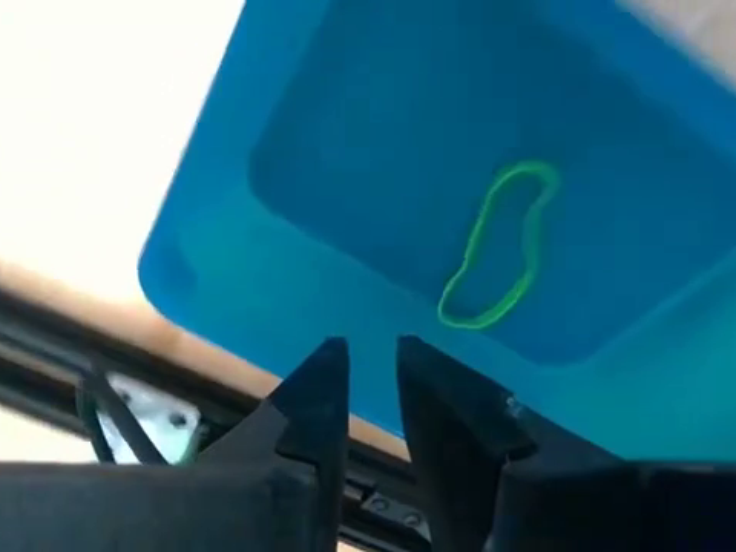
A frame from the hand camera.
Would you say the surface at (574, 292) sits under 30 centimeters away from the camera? Yep.
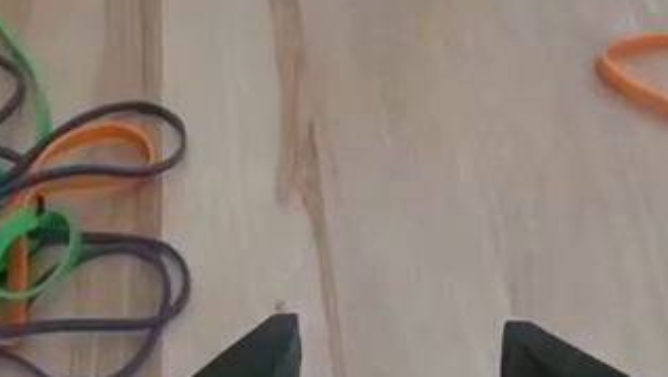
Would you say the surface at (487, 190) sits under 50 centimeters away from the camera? Yep.
